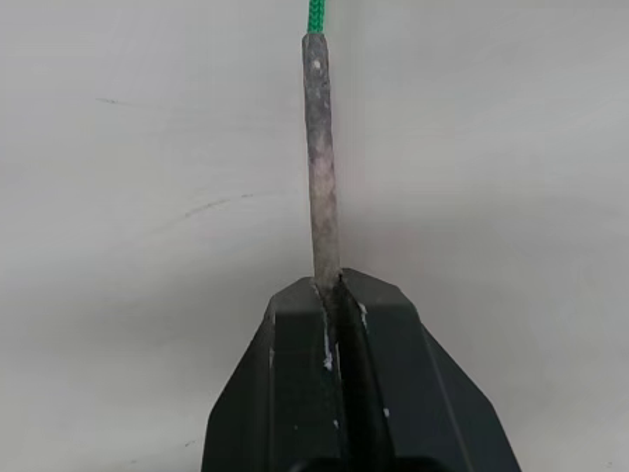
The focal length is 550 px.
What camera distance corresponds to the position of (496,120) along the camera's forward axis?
0.10 meters

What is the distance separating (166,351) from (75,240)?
28 millimetres

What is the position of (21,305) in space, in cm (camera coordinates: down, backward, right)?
(1.4, -10.4, -5.8)

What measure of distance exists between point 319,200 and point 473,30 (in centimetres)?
4.2

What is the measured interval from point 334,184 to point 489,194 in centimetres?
2.8

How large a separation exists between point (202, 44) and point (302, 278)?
0.158ft

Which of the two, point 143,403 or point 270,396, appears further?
point 143,403

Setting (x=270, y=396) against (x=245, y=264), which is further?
(x=245, y=264)

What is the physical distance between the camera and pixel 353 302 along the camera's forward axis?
0.261 ft

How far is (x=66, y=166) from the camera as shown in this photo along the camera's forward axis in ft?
0.34

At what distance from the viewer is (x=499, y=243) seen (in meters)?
0.10

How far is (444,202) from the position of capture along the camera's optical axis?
102 millimetres

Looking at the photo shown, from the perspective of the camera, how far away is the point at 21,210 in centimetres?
10.5

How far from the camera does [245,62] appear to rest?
103 millimetres

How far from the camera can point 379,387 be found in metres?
0.07

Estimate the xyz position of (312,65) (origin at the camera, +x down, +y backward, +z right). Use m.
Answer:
(-0.031, -0.101, -0.001)

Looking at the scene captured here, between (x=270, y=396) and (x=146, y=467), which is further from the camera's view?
(x=146, y=467)

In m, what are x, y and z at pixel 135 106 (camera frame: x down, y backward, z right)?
(-0.025, -0.104, -0.035)

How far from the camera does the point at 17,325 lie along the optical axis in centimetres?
10.4

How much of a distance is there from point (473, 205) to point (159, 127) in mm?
61
